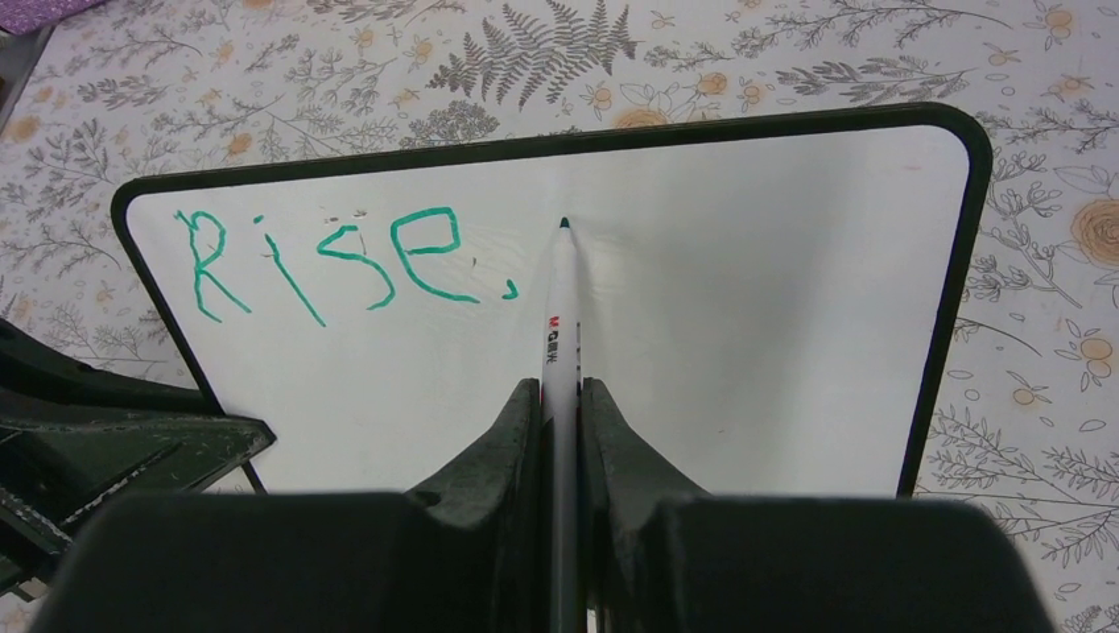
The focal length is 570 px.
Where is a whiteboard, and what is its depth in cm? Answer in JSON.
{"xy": [767, 256], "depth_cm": 18.6}
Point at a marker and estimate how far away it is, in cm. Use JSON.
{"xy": [561, 372], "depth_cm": 13.7}
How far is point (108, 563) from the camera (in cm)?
3.5
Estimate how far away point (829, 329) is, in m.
0.20
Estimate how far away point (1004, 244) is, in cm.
30.3
